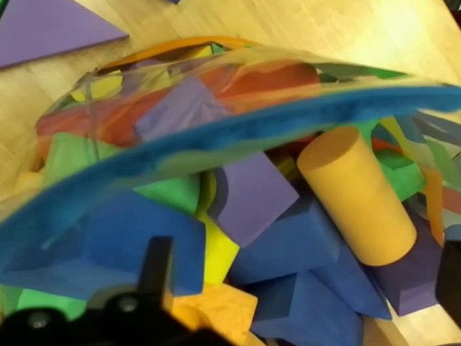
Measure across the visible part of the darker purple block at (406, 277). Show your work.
Actual size ≈ 4.8 cm
Edge pixels: (390, 302), (433, 237)
Size in the image = sqrt((433 - 390)^2 + (302 - 237)^2) = 78 px
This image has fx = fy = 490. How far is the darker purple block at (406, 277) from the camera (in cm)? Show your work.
Distance = focal length * actual size / size in the image = 490 * 4.8 / 78 = 30.2 cm
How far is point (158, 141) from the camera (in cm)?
9.9
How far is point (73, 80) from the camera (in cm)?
36.6
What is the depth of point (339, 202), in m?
0.26
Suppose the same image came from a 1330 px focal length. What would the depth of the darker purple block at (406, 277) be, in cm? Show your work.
Distance = focal length * actual size / size in the image = 1330 * 4.8 / 78 = 81.8 cm
